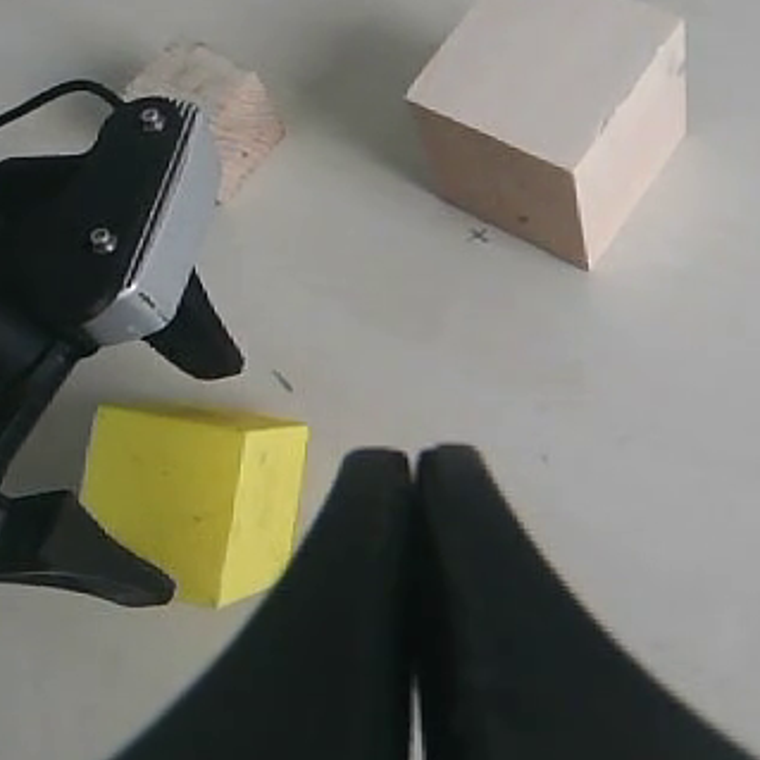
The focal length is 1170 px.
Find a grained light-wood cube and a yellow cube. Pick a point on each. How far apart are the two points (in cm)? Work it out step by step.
Grained light-wood cube: pixel (553, 98), depth ≈ 44.7 cm
Yellow cube: pixel (194, 491), depth ≈ 41.5 cm
Gap in the image plane ≈ 19.3 cm
Depth gap = 44.7 − 41.5 = 3.2 cm
Total distance = √(gap in the image plane² + depth gap²) = √(19.3² + 3.2²) = 19.6 cm
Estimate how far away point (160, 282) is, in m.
0.321
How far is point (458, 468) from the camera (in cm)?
11.1
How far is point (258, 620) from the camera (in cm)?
8.4
